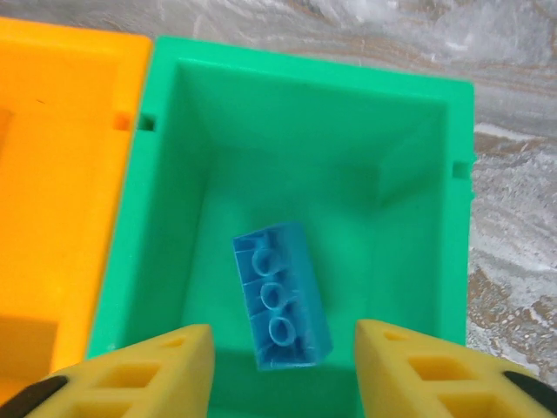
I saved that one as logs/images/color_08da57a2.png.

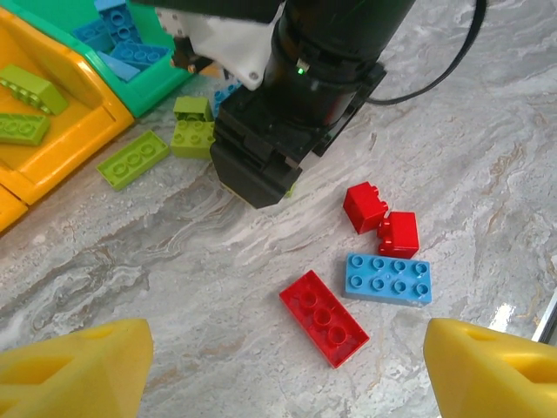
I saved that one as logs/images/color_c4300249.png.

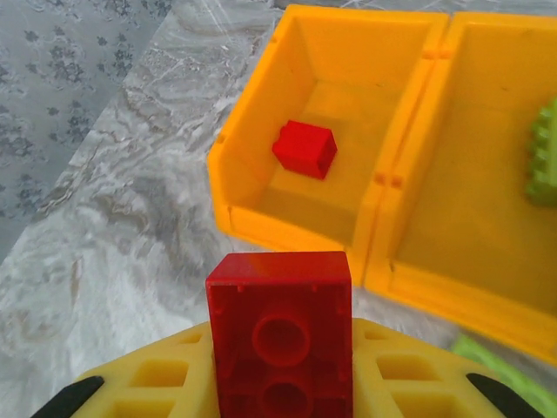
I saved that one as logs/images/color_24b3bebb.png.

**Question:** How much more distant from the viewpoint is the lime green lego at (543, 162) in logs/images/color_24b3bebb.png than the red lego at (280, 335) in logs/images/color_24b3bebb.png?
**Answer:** 13.9cm

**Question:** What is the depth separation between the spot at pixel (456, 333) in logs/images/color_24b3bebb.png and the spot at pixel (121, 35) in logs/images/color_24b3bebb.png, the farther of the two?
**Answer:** 25.9cm

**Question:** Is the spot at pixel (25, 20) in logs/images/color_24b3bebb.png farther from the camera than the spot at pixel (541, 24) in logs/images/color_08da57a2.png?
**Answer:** yes

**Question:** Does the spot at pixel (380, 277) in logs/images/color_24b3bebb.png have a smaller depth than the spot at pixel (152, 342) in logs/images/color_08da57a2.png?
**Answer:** no

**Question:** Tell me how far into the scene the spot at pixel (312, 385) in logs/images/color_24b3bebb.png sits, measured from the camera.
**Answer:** 7.3cm

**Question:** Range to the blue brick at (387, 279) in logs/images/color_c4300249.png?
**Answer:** 25.8cm

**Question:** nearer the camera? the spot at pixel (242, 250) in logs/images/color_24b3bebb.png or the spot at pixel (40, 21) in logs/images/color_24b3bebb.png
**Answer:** the spot at pixel (242, 250) in logs/images/color_24b3bebb.png

